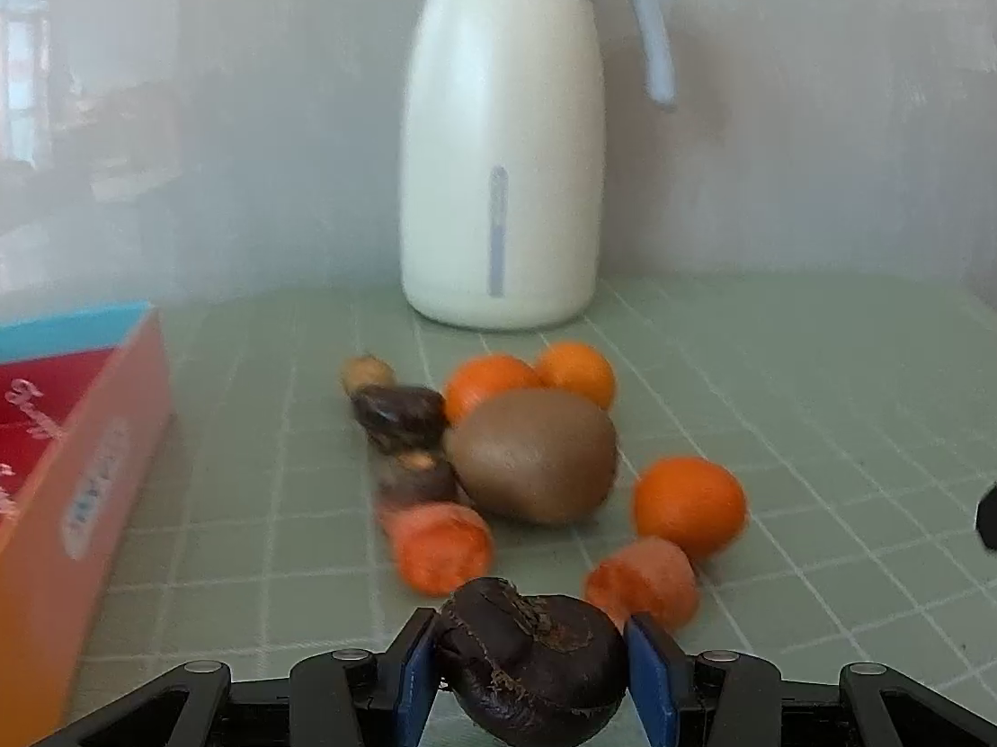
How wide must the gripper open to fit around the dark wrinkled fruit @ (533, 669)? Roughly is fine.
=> Approximately 4 cm
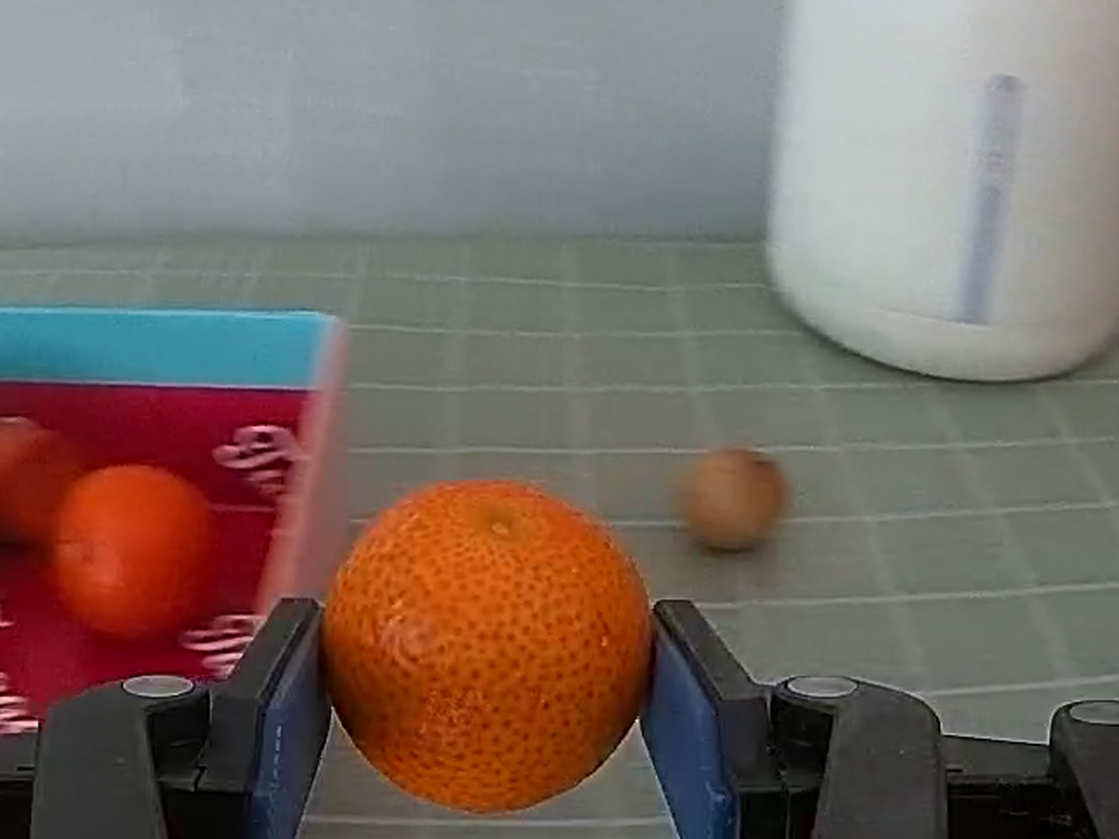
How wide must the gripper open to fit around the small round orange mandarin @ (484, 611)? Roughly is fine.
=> Approximately 3 cm
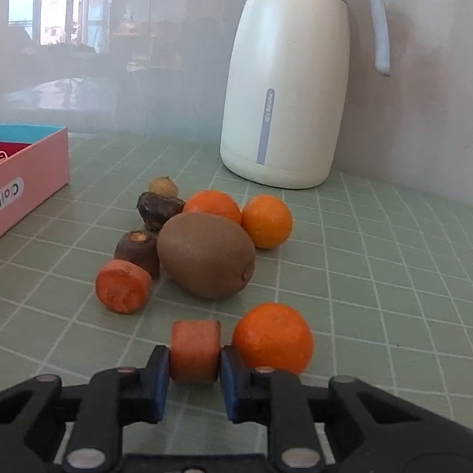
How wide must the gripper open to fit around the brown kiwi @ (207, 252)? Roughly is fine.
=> Approximately 6 cm
